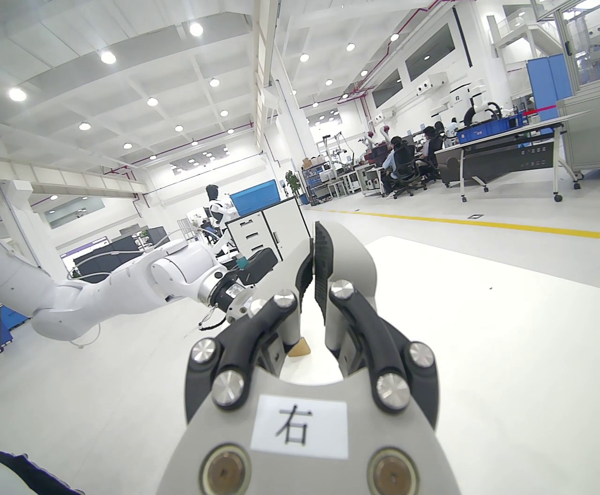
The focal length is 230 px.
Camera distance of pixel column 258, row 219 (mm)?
2286

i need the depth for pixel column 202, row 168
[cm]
621.9

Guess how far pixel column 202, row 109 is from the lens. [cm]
498.8

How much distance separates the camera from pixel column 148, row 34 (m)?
2.718

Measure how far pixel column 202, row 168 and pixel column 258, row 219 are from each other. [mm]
4899

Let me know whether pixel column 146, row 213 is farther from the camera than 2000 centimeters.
No

